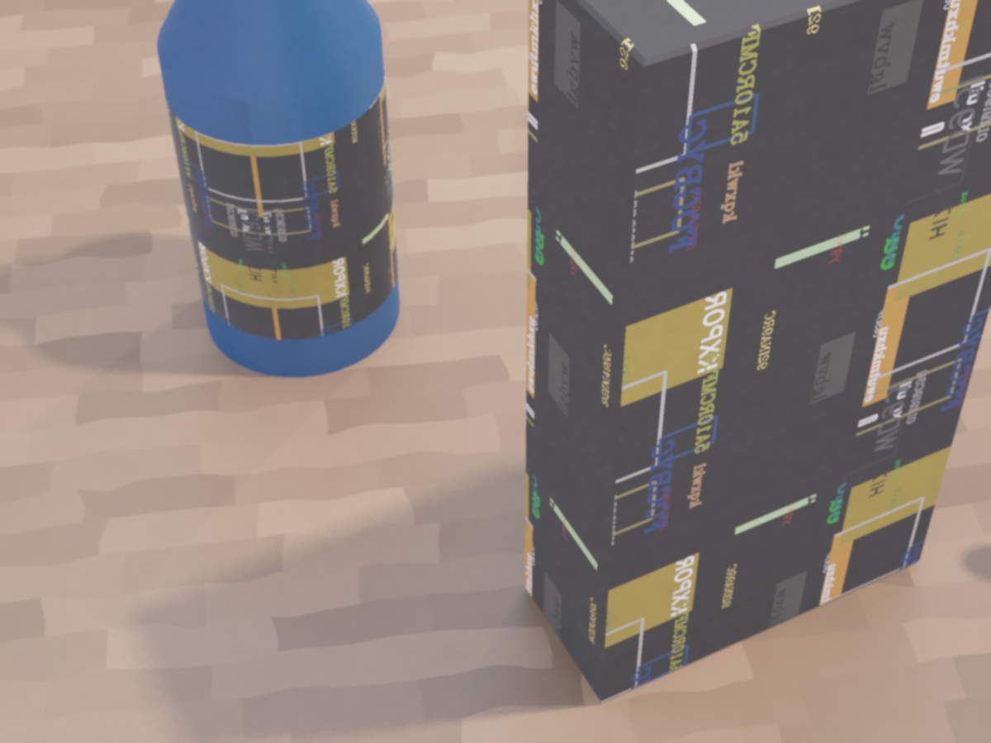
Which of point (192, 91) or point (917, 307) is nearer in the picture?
point (917, 307)

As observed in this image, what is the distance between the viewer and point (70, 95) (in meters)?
0.56

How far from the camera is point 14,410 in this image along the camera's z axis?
0.45 meters

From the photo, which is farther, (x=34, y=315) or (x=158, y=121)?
(x=158, y=121)

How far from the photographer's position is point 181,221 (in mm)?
511

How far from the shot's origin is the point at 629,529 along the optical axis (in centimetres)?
34.0

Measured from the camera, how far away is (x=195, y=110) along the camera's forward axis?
403 mm

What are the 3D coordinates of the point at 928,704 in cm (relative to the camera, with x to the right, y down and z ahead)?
(10.2, 7.8, 38.1)

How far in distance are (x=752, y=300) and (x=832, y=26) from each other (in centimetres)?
5.9

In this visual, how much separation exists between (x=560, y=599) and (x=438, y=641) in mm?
34

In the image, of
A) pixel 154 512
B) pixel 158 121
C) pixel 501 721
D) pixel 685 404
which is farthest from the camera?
pixel 158 121

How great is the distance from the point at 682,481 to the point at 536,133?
8.2 cm

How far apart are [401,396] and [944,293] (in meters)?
0.17

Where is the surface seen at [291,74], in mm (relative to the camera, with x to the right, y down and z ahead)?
(-49, -72, 393)

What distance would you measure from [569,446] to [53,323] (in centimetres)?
20.1

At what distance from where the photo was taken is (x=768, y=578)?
1.248ft

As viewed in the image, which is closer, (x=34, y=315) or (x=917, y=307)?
(x=917, y=307)

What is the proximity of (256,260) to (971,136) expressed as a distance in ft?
0.65

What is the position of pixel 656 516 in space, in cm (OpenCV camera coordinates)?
(3.4, 3.1, 34.1)

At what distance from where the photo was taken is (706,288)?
0.30m

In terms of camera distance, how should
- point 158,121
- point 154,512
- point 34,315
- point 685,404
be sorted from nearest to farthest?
point 685,404 < point 154,512 < point 34,315 < point 158,121

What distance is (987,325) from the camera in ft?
1.55

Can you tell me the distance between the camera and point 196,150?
41.3 centimetres
